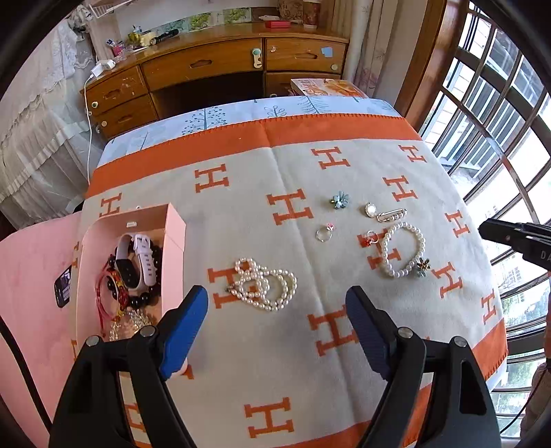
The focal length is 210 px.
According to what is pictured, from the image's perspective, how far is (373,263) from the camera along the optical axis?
0.223 metres

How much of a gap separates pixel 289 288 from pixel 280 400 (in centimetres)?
11.9

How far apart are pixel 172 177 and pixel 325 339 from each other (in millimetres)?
287

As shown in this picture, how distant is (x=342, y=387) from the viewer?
0.164 m

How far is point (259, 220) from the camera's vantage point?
0.806ft

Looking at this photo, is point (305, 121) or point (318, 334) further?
point (305, 121)

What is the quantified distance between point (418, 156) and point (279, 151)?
10.21 inches

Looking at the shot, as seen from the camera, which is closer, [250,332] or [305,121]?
[250,332]

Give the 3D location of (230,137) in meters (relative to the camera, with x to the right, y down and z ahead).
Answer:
(-0.070, -0.153, 0.309)

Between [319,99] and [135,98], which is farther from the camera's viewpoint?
[135,98]

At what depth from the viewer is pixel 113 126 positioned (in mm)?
712

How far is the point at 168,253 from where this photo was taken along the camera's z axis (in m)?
0.186

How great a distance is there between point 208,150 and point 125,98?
787mm

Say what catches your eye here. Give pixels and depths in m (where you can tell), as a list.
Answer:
- ring [324,233]
- large-pearl bracelet [403,250]
- pearl pin [392,215]: 0.248 m
- wooden desk [214,72]: 0.645 m
- pink box [172,248]: 0.197 m
- blue flower clip [341,200]: 0.245 m

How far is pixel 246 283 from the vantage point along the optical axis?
21.4cm

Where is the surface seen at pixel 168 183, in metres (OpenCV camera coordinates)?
(-0.152, -0.072, 0.272)

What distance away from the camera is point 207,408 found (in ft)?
0.502

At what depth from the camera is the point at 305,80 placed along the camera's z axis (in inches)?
23.97
